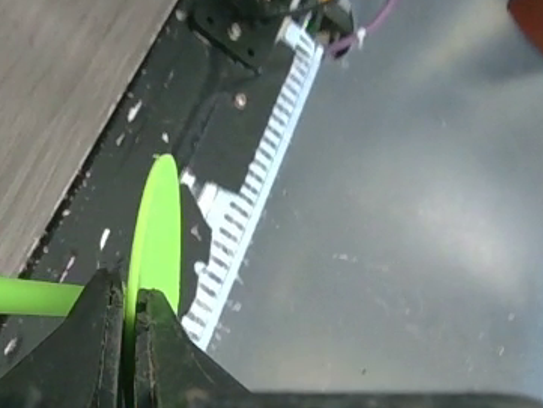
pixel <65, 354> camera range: 92mm
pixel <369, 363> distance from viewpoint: 513mm
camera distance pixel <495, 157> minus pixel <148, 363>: 587mm
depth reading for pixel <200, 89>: 484mm
